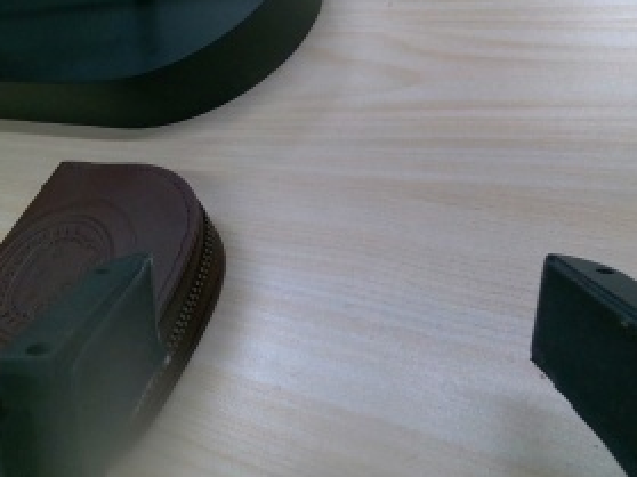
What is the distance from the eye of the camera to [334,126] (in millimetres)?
201

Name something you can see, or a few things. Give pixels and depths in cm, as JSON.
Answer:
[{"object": "pouch", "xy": [49, 275], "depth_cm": 16.2}]

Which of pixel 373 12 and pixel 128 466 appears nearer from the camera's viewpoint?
pixel 128 466

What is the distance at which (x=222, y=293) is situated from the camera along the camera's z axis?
0.575 ft

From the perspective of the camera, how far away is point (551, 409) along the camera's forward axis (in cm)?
13.2

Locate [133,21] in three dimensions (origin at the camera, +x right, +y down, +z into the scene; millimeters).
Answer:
(-104, -122, 277)

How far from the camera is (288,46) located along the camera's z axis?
0.23 m

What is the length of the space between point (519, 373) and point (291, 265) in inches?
3.12

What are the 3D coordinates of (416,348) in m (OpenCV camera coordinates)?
(0.029, 0.033, 0.149)

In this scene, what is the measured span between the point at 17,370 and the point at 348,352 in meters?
0.10

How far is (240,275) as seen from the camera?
0.582ft

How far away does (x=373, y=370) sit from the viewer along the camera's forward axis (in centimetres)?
14.9

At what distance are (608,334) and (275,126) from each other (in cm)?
15.8

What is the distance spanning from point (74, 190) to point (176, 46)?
0.11 m

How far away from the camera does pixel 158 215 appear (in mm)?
165

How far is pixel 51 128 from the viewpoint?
0.25m

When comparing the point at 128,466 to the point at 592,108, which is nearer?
the point at 128,466
